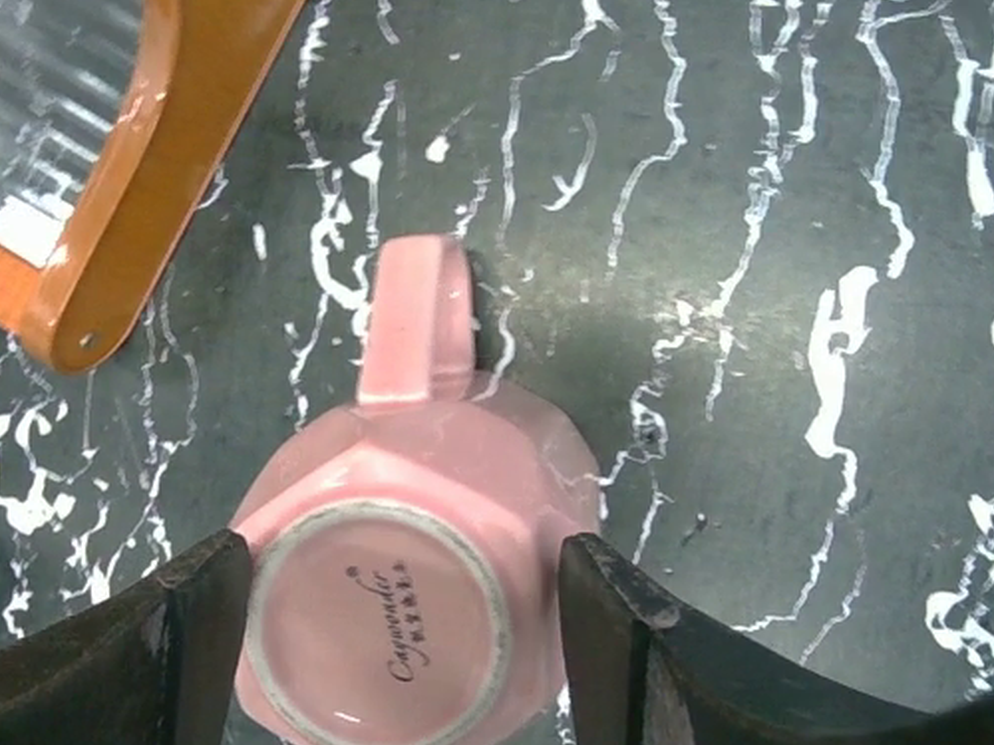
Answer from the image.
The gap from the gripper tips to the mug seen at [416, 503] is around 1.1 cm.
